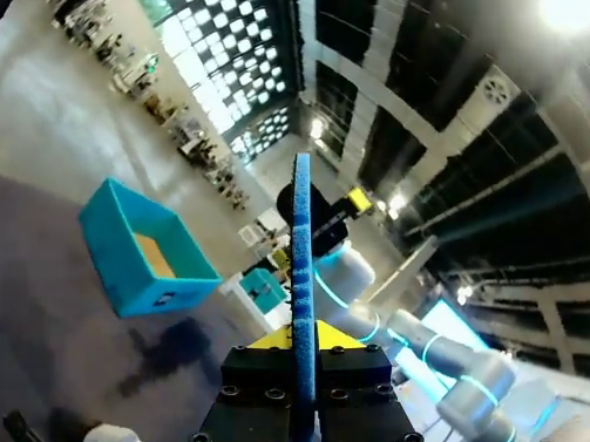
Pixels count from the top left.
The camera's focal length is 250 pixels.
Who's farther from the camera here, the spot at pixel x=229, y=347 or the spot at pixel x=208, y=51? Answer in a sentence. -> The spot at pixel x=208, y=51 is further.
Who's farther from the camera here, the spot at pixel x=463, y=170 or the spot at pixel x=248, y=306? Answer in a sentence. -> The spot at pixel x=463, y=170 is further.
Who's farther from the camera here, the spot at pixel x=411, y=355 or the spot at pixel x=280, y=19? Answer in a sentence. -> The spot at pixel x=280, y=19 is further.
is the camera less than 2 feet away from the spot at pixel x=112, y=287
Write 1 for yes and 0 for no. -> 1
